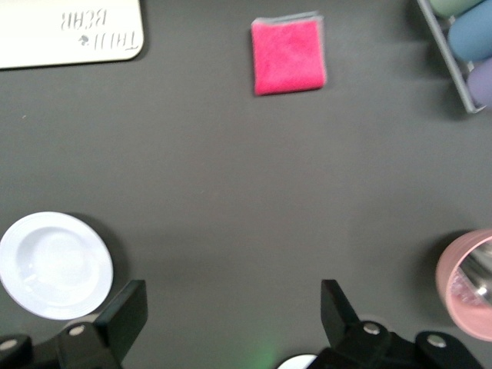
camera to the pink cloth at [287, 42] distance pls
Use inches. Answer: 19.3
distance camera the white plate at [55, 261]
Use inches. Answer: 23.3
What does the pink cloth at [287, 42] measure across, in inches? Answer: 4.5
